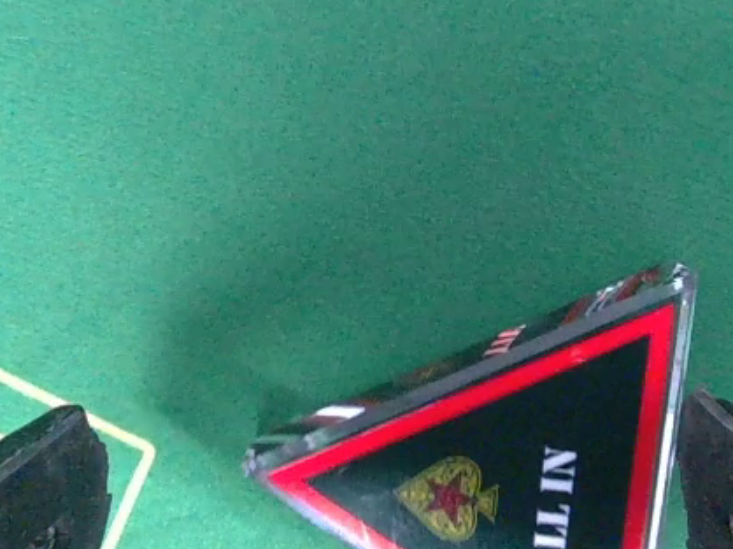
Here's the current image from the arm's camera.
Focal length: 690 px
Operator: Homework: in the wrist camera image, how far above or below the gripper axis is the triangular marker at (500, 476) (millimeters)?
Robot: It's 3mm down.
Operator: In which direction and by how much should the end effector translate sideways to align with the triangular marker at (500, 476) (millimeters)?
Robot: 15mm to the right to line up with the triangular marker at (500, 476).
Operator: How far does the camera sit from the triangular marker at (500, 476) (millimeters)?
Robot: Roughly 94mm from the viewpoint.
